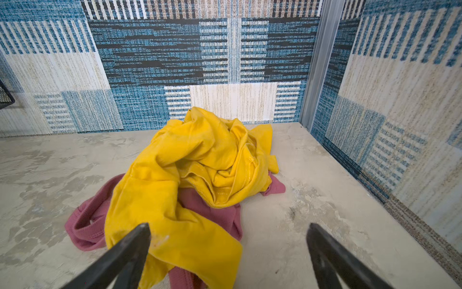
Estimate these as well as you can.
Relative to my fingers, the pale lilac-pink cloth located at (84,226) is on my left.
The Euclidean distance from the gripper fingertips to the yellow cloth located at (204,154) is 9.8 centimeters.
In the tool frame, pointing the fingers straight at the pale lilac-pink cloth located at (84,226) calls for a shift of 17.2 centimeters to the left and 8.5 centimeters down.
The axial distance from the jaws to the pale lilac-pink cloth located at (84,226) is 7.2 centimeters.
